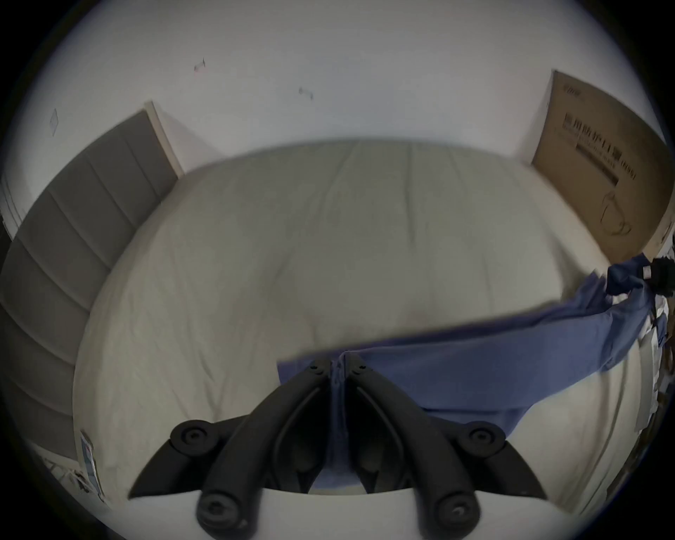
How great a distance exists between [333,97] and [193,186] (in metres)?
0.500

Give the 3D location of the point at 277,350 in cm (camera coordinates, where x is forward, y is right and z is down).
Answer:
(18.2, -6.0, 7.9)

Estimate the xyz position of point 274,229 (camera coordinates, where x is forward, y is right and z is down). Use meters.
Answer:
(0.287, -0.095, -0.063)

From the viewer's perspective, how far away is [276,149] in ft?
1.683

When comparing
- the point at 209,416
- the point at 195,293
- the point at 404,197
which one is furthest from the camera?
the point at 404,197

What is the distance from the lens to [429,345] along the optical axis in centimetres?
16.7

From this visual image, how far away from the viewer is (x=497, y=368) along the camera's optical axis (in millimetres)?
137

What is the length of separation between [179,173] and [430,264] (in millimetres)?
951

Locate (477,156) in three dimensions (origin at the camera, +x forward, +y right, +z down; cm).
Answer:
(43.9, 42.0, -34.4)

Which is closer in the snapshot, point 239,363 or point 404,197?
point 239,363

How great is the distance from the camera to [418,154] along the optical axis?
1.383 feet

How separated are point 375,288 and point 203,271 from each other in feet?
0.792

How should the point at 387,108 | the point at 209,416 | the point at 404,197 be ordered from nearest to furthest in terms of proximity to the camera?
the point at 209,416 → the point at 404,197 → the point at 387,108

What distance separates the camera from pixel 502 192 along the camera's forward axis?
1.054ft

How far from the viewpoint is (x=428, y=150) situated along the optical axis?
0.443 meters

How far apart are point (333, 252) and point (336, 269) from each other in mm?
27

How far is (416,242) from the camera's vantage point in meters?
0.250

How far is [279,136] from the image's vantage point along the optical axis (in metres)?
0.571

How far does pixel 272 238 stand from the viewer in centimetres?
27.5

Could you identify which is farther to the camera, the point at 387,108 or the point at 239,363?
the point at 387,108

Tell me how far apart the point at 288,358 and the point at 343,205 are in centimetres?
23.4

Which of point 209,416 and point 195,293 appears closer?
point 209,416

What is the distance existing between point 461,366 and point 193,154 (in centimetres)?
99.2
